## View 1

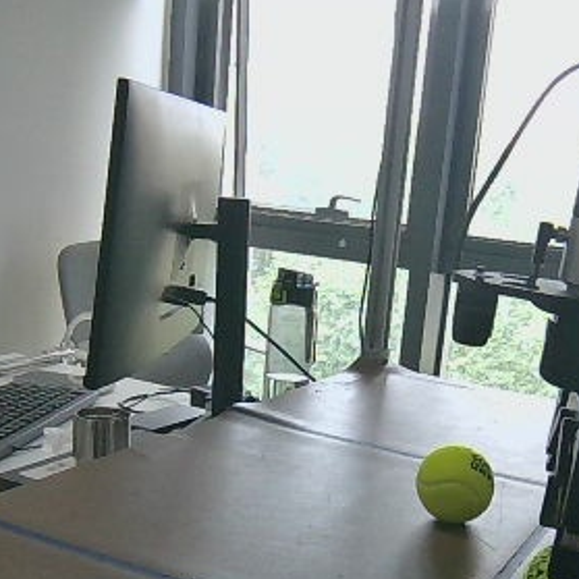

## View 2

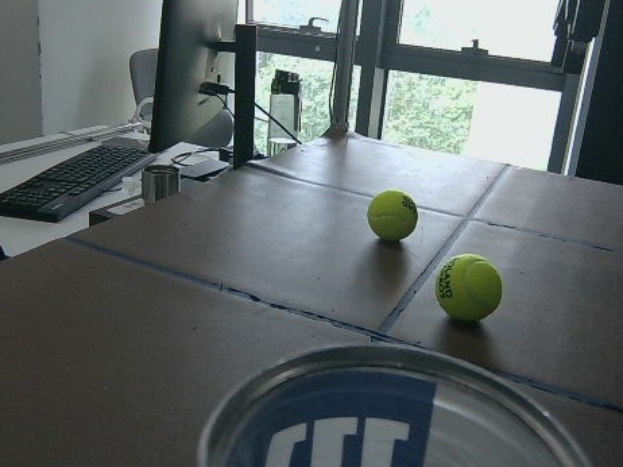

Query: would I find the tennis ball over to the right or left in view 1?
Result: right
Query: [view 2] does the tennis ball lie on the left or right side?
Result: right
